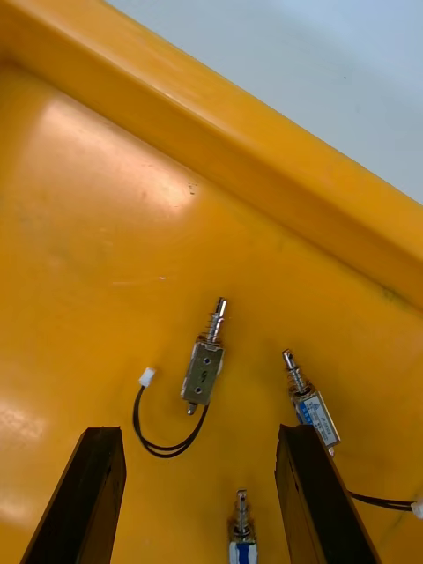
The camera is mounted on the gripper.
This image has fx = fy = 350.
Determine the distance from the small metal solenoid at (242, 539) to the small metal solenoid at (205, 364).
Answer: 9.7 centimetres.
